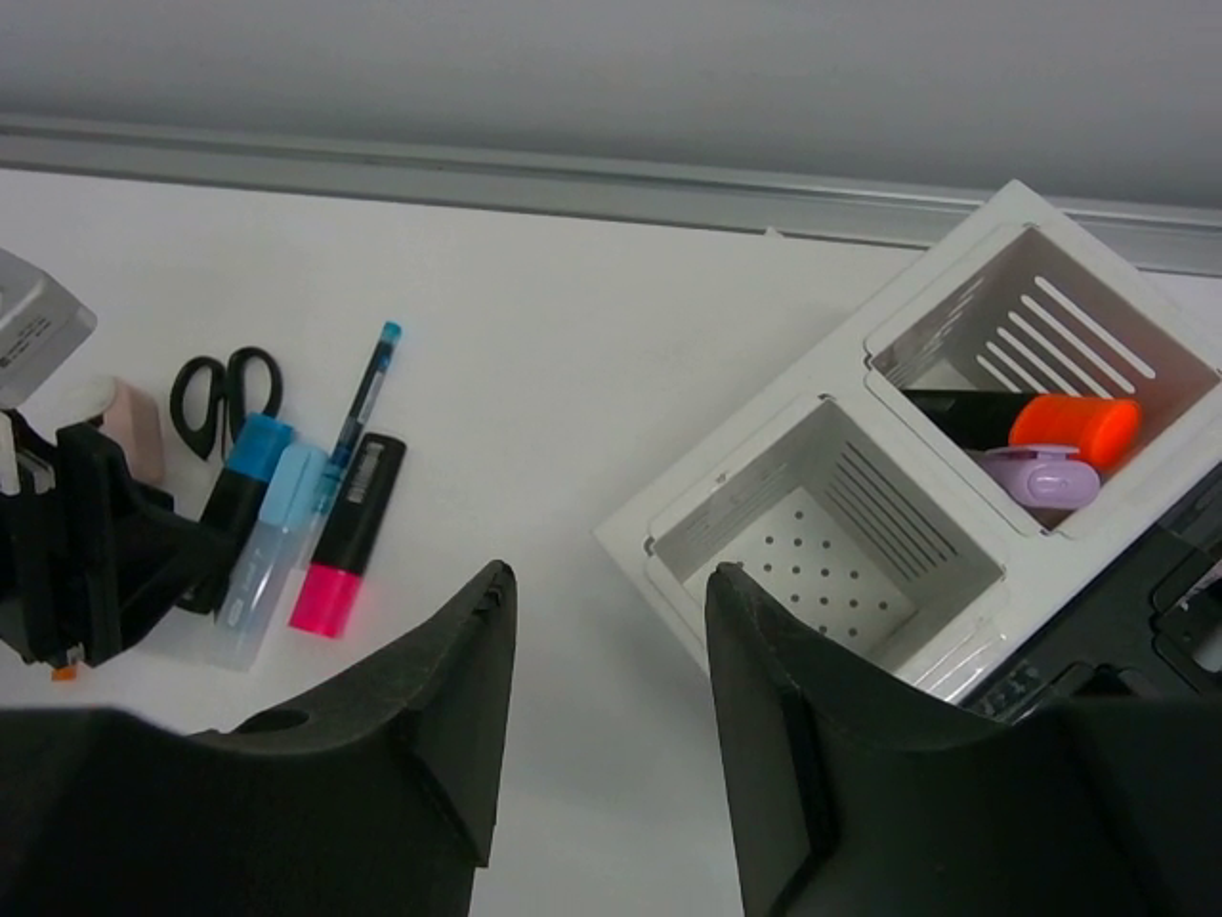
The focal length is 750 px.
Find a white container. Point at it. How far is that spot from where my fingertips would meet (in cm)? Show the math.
Where the fingertips would meet: at (610, 581), depth ≈ 14.9 cm
White container: at (825, 488), depth ≈ 30.9 cm
Ahead = object depth − fingertip depth = 30.9 − 14.9 = 16.0 cm
Right of the fingertips ≈ 8.6 cm
Down from the fingertips ≈ -1.3 cm
Straight-line distance = √(ahead² + right² + down²) = √(16.0² + 8.6² + (-1.3)²) = 18.2 cm
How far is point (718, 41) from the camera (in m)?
0.381
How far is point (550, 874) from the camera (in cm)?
32.5
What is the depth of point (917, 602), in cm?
31.0
